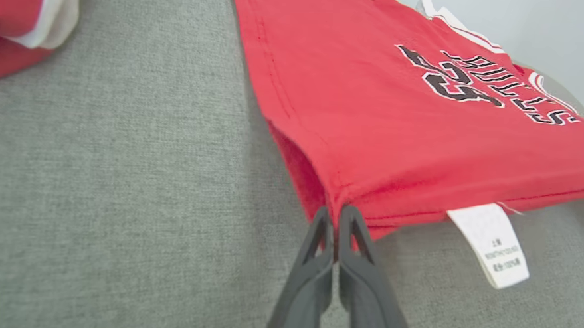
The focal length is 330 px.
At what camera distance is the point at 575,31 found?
649 mm

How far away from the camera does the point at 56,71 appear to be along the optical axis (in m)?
0.157

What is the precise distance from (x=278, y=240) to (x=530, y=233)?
207mm

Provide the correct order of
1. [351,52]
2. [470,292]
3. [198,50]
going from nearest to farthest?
[470,292] < [198,50] < [351,52]

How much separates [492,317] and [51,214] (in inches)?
8.70

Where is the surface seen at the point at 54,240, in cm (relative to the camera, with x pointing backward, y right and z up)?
(-11.7, -8.2, -2.7)

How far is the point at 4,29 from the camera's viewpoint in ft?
0.421

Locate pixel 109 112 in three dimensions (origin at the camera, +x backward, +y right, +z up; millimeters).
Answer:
(-154, -79, 22)

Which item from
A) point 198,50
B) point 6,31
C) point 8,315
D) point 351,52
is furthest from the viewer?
point 351,52

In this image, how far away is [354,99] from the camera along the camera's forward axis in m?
0.204

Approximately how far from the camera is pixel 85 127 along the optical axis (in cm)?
14.6

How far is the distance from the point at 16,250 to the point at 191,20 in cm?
15.6

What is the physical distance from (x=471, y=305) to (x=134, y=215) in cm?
17.8

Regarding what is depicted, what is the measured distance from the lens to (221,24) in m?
0.222

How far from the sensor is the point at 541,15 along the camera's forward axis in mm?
612

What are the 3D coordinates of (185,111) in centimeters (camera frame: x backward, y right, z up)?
(-16.9, -5.1, 2.5)

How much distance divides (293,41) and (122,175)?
14.9 cm

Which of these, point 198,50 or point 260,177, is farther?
point 198,50

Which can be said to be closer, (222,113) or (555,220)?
(222,113)

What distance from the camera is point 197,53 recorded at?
0.645 ft

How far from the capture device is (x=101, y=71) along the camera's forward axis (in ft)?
0.544

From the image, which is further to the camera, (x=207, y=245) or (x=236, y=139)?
(x=236, y=139)

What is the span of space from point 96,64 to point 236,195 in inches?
3.60
